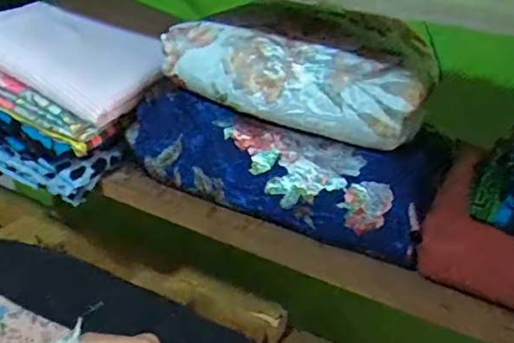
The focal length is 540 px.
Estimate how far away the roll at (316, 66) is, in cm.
49.5
